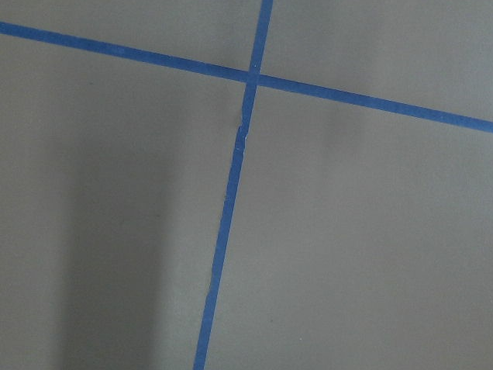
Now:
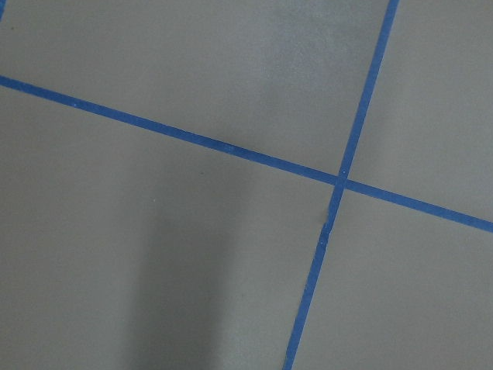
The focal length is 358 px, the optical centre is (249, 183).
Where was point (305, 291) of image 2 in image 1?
[226, 202]
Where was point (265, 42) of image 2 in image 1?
out of view
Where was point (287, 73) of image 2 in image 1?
out of view
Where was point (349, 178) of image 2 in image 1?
[261, 72]
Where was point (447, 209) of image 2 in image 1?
[370, 97]
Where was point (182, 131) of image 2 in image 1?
[60, 35]
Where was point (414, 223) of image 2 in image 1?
[336, 116]
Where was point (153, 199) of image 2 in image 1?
[39, 120]
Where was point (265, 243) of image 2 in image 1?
[175, 155]
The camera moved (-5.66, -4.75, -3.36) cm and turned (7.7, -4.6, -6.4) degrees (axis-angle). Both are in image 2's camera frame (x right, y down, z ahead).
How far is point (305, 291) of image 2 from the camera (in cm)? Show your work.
Match in image 1: (226, 202)
Lens distortion: small
Corrected for the turn = (226, 202) rotated by (-7.7, 4.6, 6.4) degrees = (250, 250)
Shift in x = 250 - 305 = -55 px
Pixels from centre = 250 - 249 = 1 px
Depth = (focal length * move right - pixels from centre * move ahead) / shift = (358 * (-5.66) - 1 * (-3.36)) / (-55) = (-2026.28 - (-3.36)) / (-55) = -2022.92 / (-55) = 36.8 cm
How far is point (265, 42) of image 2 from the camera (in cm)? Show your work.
Match in image 1: out of view, so can't triangulate
Depth by eye ~ 37.6 cm
